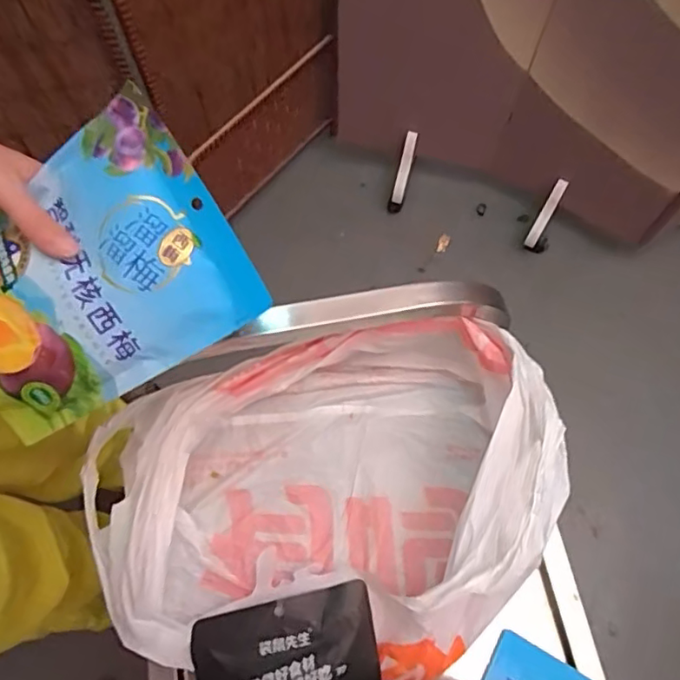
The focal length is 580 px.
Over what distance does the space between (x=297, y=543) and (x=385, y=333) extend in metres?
0.222

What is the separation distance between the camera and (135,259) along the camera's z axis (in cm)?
37.1

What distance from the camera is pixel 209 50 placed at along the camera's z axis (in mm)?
1111

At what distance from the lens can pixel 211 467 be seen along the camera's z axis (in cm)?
59.5

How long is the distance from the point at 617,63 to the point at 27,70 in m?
1.089

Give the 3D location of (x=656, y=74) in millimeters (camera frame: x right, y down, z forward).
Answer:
(622, -520, 1114)

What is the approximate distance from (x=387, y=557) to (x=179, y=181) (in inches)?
15.49

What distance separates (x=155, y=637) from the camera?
1.622ft

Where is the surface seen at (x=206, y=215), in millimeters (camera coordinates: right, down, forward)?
(-83, -78, 369)

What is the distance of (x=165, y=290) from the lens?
373 mm

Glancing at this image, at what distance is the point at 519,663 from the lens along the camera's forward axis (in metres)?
0.523

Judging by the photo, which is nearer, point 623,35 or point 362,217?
point 623,35

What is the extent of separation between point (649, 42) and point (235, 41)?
31.10 inches

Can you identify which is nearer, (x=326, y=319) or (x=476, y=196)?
(x=326, y=319)

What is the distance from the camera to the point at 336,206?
1.605 m

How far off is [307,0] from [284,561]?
1.182 meters

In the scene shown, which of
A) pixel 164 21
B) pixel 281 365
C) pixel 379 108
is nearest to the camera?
pixel 281 365

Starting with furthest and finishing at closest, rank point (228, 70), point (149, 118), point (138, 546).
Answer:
point (228, 70)
point (138, 546)
point (149, 118)

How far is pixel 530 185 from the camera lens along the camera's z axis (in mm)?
1521

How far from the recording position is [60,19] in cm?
90.4

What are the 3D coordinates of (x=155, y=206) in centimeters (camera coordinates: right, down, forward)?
(-11.5, -8.4, 37.0)

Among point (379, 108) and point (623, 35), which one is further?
point (379, 108)

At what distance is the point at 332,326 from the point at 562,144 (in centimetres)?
112.1
